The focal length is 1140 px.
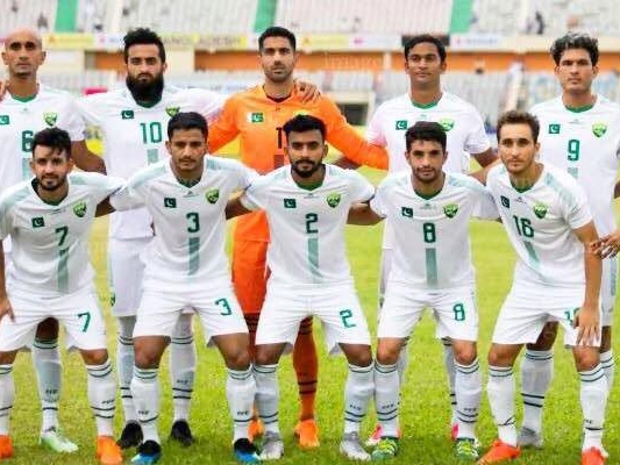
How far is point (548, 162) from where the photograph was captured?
6.23 meters

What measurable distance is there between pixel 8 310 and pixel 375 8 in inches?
1604

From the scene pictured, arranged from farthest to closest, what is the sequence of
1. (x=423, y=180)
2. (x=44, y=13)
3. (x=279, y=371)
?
(x=44, y=13)
(x=279, y=371)
(x=423, y=180)

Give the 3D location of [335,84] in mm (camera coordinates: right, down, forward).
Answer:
(898, -5203, 39960)

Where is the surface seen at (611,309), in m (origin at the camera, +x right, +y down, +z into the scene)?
(1.63, 0.42, 6.15)

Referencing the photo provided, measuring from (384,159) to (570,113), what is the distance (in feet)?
3.72

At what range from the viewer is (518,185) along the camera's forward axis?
5.80 m

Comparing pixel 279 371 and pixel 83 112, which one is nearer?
pixel 83 112

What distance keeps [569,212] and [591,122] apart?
2.19ft

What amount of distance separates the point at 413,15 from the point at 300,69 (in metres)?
5.84

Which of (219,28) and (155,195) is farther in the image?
(219,28)

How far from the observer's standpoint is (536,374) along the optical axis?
6.21 meters

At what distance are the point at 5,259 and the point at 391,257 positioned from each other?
2.12m

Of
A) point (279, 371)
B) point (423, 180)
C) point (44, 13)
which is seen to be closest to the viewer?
point (423, 180)

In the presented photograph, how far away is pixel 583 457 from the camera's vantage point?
5721 millimetres

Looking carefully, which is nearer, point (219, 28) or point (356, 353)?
point (356, 353)

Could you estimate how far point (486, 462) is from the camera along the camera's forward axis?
19.1 ft

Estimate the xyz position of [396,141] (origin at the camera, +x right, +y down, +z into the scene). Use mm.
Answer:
(489, -519, 6470)

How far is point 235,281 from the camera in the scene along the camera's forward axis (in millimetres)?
6597

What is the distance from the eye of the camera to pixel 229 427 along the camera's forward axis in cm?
673

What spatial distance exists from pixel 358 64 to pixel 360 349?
3672cm

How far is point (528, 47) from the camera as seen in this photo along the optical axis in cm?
4219

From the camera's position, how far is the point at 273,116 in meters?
6.49
